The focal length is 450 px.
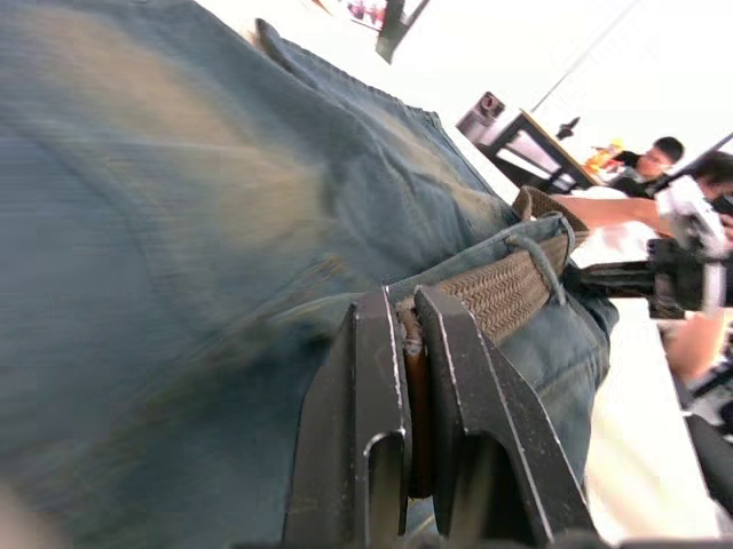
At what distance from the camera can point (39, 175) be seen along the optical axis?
5.65 inches

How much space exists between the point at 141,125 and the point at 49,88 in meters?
0.034

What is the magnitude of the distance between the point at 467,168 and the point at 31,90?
40.7 cm

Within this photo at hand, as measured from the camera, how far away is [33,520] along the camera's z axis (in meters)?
0.091

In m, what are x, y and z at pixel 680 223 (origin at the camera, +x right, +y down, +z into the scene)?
(0.236, -0.039, 0.332)

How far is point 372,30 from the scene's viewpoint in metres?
0.946

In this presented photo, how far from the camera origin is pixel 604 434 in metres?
0.292

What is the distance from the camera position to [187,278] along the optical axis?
15.1 cm

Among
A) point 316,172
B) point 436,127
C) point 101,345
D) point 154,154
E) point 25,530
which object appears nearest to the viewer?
point 25,530

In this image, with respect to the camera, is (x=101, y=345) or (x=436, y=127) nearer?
(x=101, y=345)

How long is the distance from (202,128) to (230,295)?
0.108 m

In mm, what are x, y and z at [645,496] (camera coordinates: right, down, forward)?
(170, 134, 269)

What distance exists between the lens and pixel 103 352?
0.121 meters

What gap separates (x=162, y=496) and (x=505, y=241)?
24.2 centimetres

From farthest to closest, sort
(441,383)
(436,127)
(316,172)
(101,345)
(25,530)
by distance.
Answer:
(436,127) → (316,172) → (101,345) → (25,530) → (441,383)

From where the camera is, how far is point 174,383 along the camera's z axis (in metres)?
0.127

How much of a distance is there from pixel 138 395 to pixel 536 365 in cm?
19.7

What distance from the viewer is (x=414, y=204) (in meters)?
0.282

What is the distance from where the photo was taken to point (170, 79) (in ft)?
0.776

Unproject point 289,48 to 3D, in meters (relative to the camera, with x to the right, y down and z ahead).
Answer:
(-0.065, -0.194, 0.382)

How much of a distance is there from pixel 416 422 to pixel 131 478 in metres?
0.077

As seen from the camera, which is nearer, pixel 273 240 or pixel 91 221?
pixel 91 221

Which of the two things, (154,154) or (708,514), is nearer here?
(154,154)
